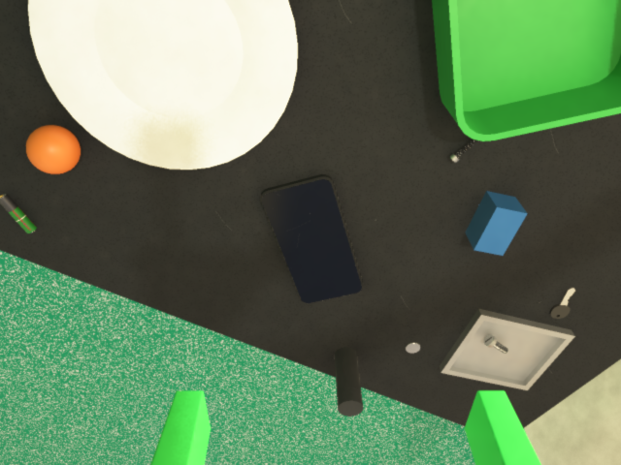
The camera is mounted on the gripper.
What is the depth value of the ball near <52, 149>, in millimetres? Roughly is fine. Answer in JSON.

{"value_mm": 398}

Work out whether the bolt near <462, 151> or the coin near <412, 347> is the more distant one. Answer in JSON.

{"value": "coin"}

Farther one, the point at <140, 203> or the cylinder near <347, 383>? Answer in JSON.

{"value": "cylinder near <347, 383>"}

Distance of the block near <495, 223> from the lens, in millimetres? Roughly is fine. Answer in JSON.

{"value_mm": 454}

